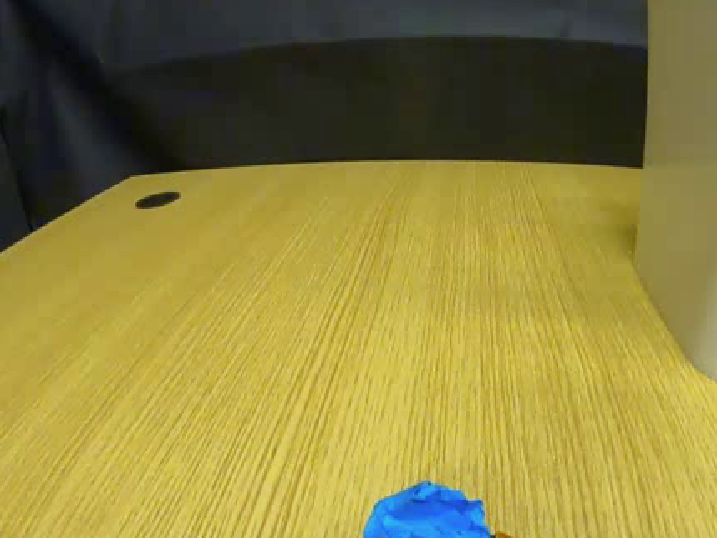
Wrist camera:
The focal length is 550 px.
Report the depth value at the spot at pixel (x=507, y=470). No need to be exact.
18 cm
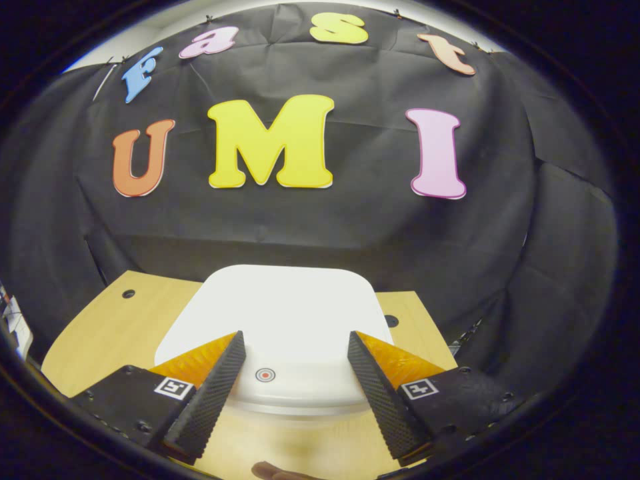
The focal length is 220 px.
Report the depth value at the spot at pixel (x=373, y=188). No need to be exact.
52 cm
